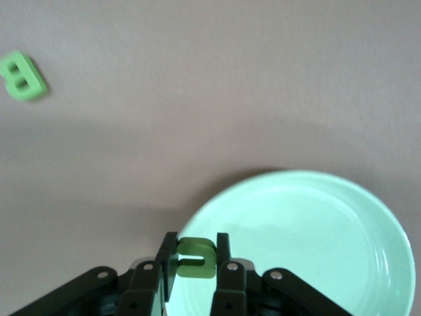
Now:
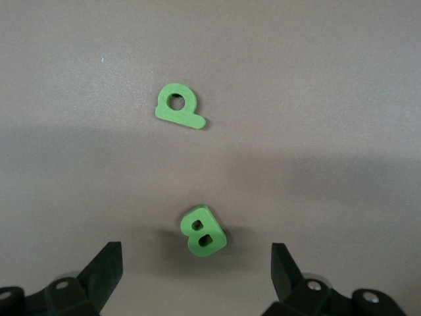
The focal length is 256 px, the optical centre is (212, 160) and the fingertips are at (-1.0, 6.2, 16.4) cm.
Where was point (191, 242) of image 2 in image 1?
[8, 84]
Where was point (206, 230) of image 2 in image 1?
[23, 75]
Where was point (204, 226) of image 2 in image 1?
[21, 72]
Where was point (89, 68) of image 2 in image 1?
out of view
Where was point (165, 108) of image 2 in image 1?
out of view
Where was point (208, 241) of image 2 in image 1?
[26, 87]
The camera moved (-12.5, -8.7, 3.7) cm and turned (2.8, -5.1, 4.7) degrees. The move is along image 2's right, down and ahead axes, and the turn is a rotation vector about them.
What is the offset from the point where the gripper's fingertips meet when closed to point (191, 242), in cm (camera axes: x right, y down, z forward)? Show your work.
Same point in image 1: (8, 84)
Lens distortion: small
With the camera's turn undone = (8, 84) rotated by (-2.8, 5.1, -4.7) degrees = (40, 116)
Shift in x = 40 - 191 = -151 px
Pixels from centre = 40 - 212 = -172 px
Depth = (focal length * move right - pixels from centre * move ahead) / shift = (256 * (-12.5) - (-172) * 3.7) / (-151) = (-3200 - (-636.4)) / (-151) = -2563.6 / (-151) = 17.0 cm
Right of the camera = (x - centre x) * depth / focal length = (191 - 212) * 17.0 / 256 = -1.4 cm
Down from the camera = (y - centre y) * depth / focal length = (242 - 160) * 17.0 / 256 = 5.4 cm
Offset = (right, down, depth) - fingertips = (-1.4, 5.4, 17.0) - (-1.0, 6.2, 16.4) = (-0.4, -0.8, 0.6) cm
Between the fingers? maybe
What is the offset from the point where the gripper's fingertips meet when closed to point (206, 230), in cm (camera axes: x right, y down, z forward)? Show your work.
Same point in image 1: (23, 75)
Lens distortion: small
With the camera's turn undone = (23, 75) rotated by (-2.8, 5.1, -4.7) degrees = (53, 107)
Shift in x = 53 - 206 = -153 px
Pixels from centre = 53 - 212 = -159 px
Depth = (focal length * move right - pixels from centre * move ahead) / shift = (256 * (-12.5) - (-159) * 3.7) / (-153) = (-3200 - (-588.3)) / (-153) = -2611.7 / (-153) = 17.1 cm
Right of the camera = (x - centre x) * depth / focal length = (206 - 212) * 17.1 / 256 = -0.4 cm
Down from the camera = (y - centre y) * depth / focal length = (230 - 160) * 17.1 / 256 = 4.7 cm
Offset = (right, down, depth) - fingertips = (-0.4, 4.7, 17.1) - (-1.0, 6.2, 16.4) = (0.6, -1.5, 0.7) cm
Between the fingers? maybe
